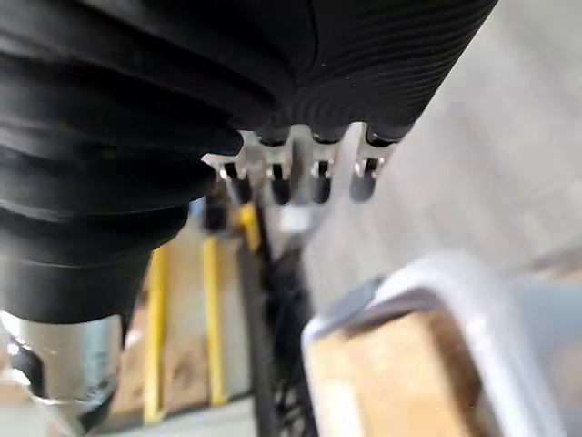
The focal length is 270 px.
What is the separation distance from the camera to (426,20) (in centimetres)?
6.3

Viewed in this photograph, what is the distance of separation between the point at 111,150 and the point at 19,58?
2.2 centimetres

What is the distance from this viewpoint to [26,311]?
4.39 inches

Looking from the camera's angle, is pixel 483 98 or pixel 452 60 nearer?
pixel 452 60

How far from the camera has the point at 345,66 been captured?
7.0 centimetres

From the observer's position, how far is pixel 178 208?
9.3 centimetres

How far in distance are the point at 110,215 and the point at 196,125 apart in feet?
0.130

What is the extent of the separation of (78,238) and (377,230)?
38.78 inches

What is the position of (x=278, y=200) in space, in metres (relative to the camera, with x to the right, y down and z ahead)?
(-0.003, -0.018, 0.164)

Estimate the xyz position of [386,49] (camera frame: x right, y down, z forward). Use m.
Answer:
(0.025, -0.044, 0.067)

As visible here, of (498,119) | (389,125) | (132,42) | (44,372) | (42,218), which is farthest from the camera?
(498,119)

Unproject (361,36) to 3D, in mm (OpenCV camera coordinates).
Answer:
(17, -43, 62)

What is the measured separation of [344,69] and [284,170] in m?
0.076

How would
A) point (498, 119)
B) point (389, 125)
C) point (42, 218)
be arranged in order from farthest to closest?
point (498, 119)
point (389, 125)
point (42, 218)

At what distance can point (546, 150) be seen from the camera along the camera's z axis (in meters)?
0.519

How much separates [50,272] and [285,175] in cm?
10.7

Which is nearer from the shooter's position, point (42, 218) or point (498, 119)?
point (42, 218)

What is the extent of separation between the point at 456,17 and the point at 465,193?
73.9 centimetres

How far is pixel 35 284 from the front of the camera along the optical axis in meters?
0.098

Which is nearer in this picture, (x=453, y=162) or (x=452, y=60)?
(x=452, y=60)

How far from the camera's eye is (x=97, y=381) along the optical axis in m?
0.159

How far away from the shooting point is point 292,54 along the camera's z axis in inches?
2.37

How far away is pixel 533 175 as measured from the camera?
54.4cm
